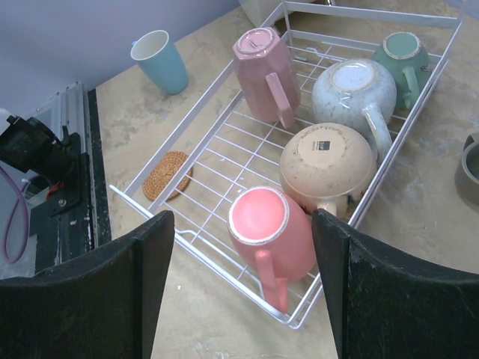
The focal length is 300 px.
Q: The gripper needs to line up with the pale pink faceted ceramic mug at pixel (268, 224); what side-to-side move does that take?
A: Something like 2.2 cm to the right.
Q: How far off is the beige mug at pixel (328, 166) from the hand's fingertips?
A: Approximately 15.4 cm.
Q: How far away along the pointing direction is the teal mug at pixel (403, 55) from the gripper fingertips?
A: Looks like 25.7 cm.
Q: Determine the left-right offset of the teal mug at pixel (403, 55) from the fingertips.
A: 19.2 cm to the right, roughly.
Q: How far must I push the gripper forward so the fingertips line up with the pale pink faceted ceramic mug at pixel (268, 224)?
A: It's 5.0 cm.
